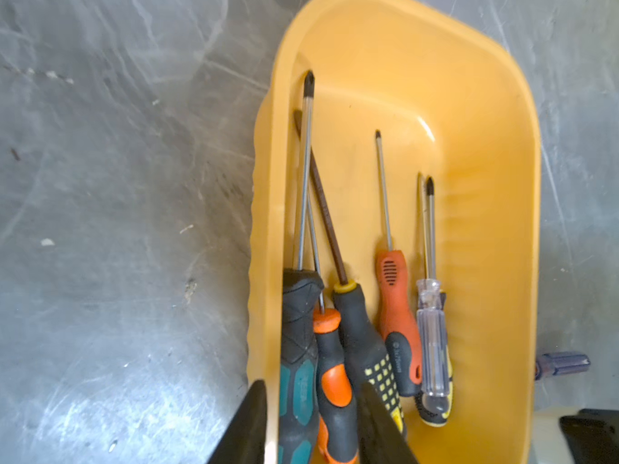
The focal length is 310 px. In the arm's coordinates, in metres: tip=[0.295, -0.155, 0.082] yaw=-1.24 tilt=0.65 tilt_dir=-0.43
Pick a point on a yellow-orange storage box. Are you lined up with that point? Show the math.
Yellow-orange storage box: at (530, 197)
Where the gripper would land if it went straight down: (240, 324)
Error right in the image: about 0.160 m
Error up in the image: about 0.065 m
Image right, in the arm's axes = (cos(yaw), sin(yaw)) = (cos(-1.24), sin(-1.24)) = (0.325, -0.946)
Image up, in the arm's axes = (-sin(yaw), cos(yaw)) = (0.946, 0.325)
Move = error right * image right + error up * image up = 0.160 * (0.325, -0.946) + 0.065 * (0.946, 0.325) = (0.113, -0.130) m
Target = tip + move = (0.295, -0.155) + (0.113, -0.130) = (0.408, -0.285) m
Length of the move = sqrt(0.113^2 + (-0.130)^2) = 0.172 m
Lined up (within 0.02 m)? 0.172 >= 0.02, so no
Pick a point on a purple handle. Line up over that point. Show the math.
Purple handle: at (564, 362)
Where the gripper would land if it went straight down: (240, 324)
Error right in the image: about 0.305 m
Error up in the image: about -0.075 m
Image right, in the arm's axes = (cos(yaw), sin(yaw)) = (cos(-1.24), sin(-1.24)) = (0.325, -0.946)
Image up, in the arm's axes = (-sin(yaw), cos(yaw)) = (0.946, 0.325)
Move = error right * image right + error up * image up = 0.305 * (0.325, -0.946) + (-0.075) * (0.946, 0.325) = (0.028, -0.313) m
Target = tip + move = (0.295, -0.155) + (0.028, -0.313) = (0.323, -0.468) m
Length of the move = sqrt(0.028^2 + (-0.313)^2) = 0.314 m
Lined up before moving (within 0.02 m)? 0.314 >= 0.02, so no
